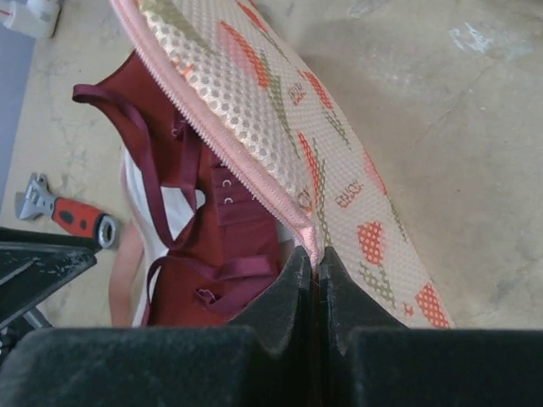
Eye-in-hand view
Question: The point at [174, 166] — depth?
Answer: 317 mm

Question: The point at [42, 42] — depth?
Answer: 598 mm

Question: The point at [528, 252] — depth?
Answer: 182 mm

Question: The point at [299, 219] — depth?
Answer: 126 mm

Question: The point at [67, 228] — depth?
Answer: 467 mm

